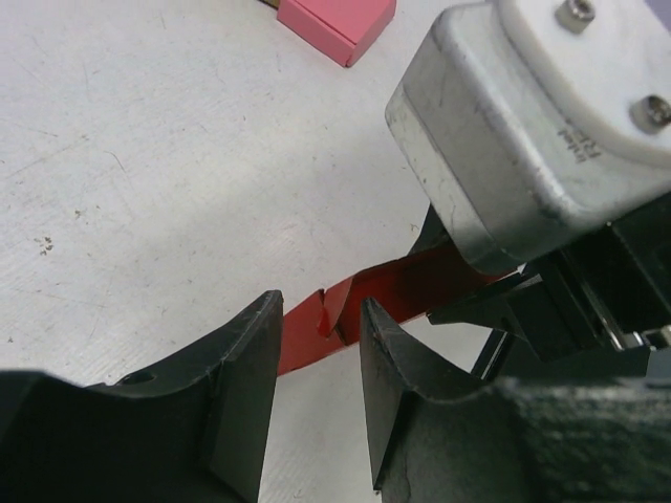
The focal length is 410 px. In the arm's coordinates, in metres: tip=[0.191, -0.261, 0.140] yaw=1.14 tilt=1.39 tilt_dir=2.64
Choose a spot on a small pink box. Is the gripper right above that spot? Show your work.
Small pink box: at (341, 26)
Spot straight below the gripper: (319, 303)
Gap right in the picture ≈ 0.042 m
Gap up in the picture ≈ 0.318 m
Picture right, in the arm's axes = (cos(yaw), sin(yaw)) = (cos(1.14), sin(1.14)) = (0.418, 0.909)
Picture up, in the arm's axes = (-sin(yaw), cos(yaw)) = (-0.909, 0.418)
Move = gap right * picture right + gap up * picture up = 0.042 * (0.418, 0.909) + 0.318 * (-0.909, 0.418) = (-0.272, 0.171) m
New position = tip + move = (0.191, -0.261) + (-0.272, 0.171) = (-0.081, -0.090) m
Length of the move = sqrt((-0.272)^2 + 0.171^2) = 0.321 m
Lined up (within 0.02 m)? 0.321 >= 0.02, so no
